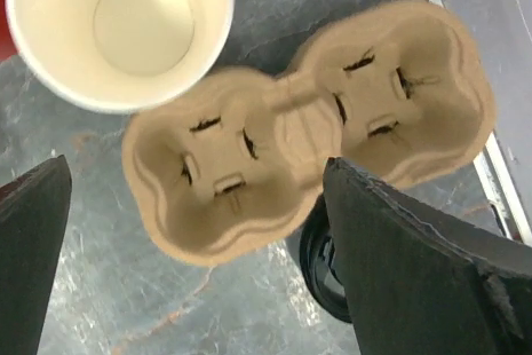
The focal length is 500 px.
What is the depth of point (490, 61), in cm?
37.8
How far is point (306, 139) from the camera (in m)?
0.285
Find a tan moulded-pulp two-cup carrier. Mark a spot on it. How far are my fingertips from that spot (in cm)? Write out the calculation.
Where the fingertips would meet: at (195, 167), depth: about 15.0 cm
Tan moulded-pulp two-cup carrier: at (302, 127), depth: about 28.4 cm
Ahead = object depth - fingertip depth = 28.4 - 15.0 = 13.4 cm
Right of the fingertips: about 6.0 cm
Down from the fingertips: about -0.8 cm
Distance = sqrt(ahead^2 + right^2 + down^2) = sqrt(13.4^2 + 6.0^2 + (-0.8)^2) = 14.7 cm
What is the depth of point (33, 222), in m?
0.114
